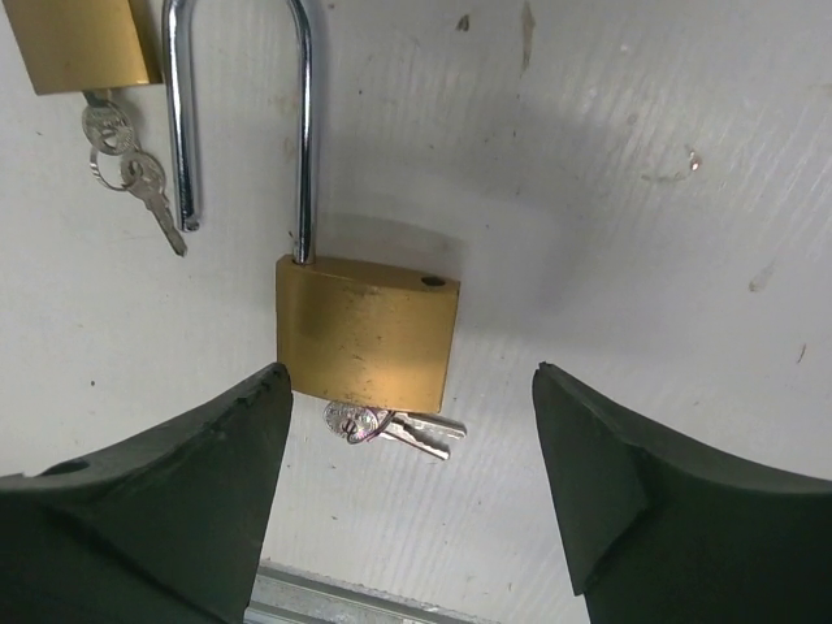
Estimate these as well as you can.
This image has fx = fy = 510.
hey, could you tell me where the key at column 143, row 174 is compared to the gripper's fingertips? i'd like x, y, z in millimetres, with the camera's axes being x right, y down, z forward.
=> (-84, -62, 8)
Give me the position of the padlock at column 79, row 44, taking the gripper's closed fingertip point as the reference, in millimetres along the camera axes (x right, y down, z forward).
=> (-88, -89, -17)
